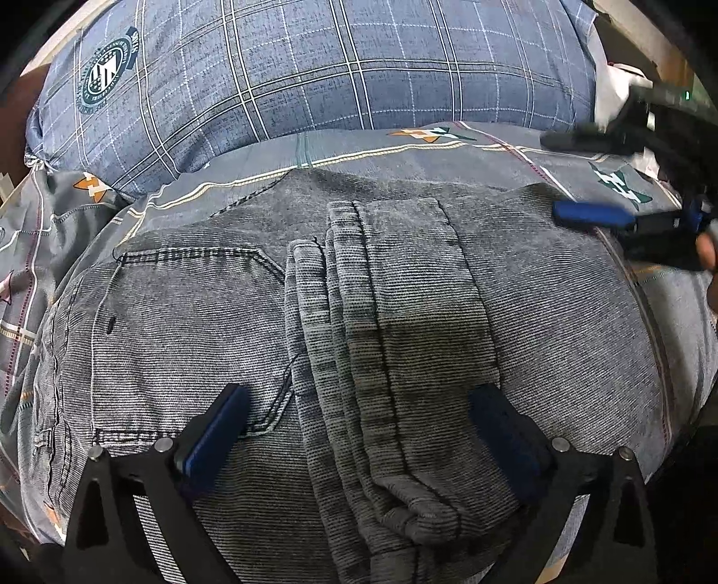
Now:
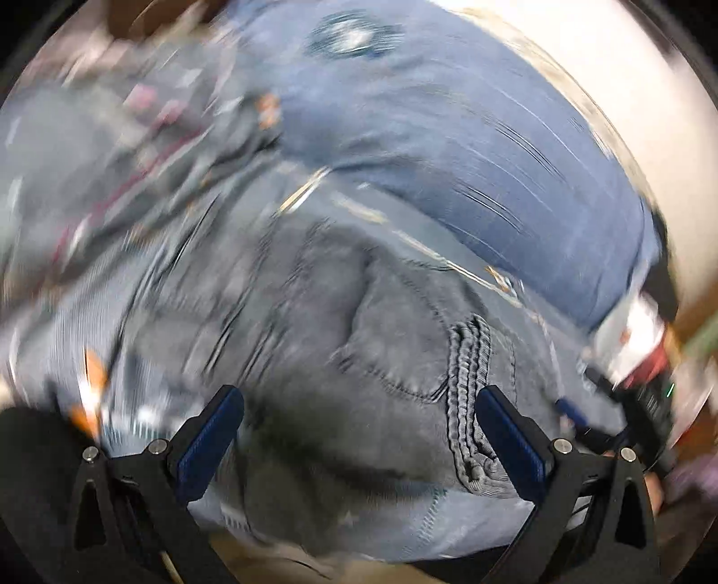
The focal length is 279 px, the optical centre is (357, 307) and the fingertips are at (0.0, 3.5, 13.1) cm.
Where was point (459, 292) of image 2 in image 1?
[306, 194]
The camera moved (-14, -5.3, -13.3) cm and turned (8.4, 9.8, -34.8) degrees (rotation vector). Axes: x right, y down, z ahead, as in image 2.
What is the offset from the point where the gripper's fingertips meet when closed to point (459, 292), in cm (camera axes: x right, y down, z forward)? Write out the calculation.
In image 1: (306, 194)
Lens distortion: small
Without the rotation = (306, 194) rotated by (-8.4, -9.8, 34.8) degrees = (323, 213)
Disparity in x = 323 − 459 = -136 px
Pixels from centre = 323 − 357 = -34 px
Depth = (focal length × move right − pixels from centre × move ahead) / disparity = (279 × (-14) − (-34) × (-13.3)) / (-136) = (-3906 − 452.2) / (-136) = -4358.2 / (-136) = 32.0 cm
Right of the camera ≈ 12.3 cm
Down from the camera ≈ -1.8 cm
From the fingertips = (right, down, depth) − fingertips = (12.3, -1.8, 32.0) − (0.0, 3.5, 13.1) = (12.3, -5.3, 18.9) cm
If I closed now, would that point be between the fingertips? no
